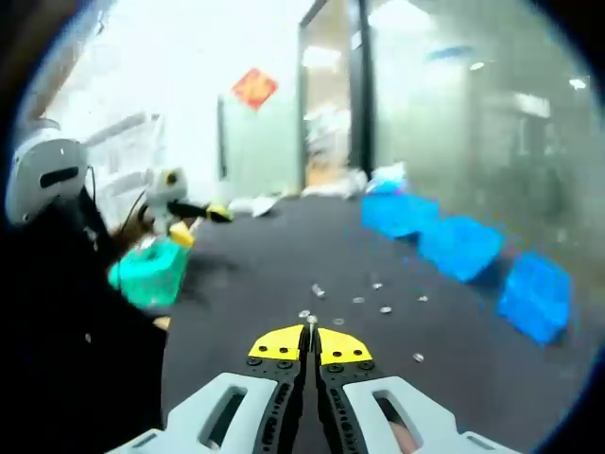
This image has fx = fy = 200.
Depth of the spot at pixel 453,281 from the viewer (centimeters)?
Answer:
About 24.9 centimeters.
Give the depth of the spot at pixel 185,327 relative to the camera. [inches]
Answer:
About 7.4 inches.
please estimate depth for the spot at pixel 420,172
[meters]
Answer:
About 0.620 meters.
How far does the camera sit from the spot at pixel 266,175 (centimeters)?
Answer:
About 171.3 centimeters.
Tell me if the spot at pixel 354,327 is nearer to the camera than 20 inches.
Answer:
Yes.
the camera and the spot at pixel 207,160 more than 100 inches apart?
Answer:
No.
